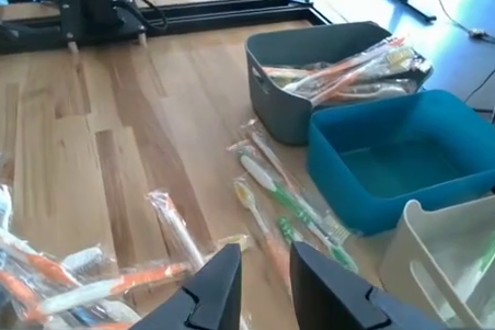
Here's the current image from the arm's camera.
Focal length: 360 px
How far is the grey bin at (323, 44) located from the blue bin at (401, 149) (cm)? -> ~17.8 cm
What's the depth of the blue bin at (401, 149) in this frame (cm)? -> ~43.0 cm
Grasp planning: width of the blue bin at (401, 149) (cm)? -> ~19.3 cm
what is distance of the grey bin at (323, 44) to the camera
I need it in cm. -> ~48.0 cm
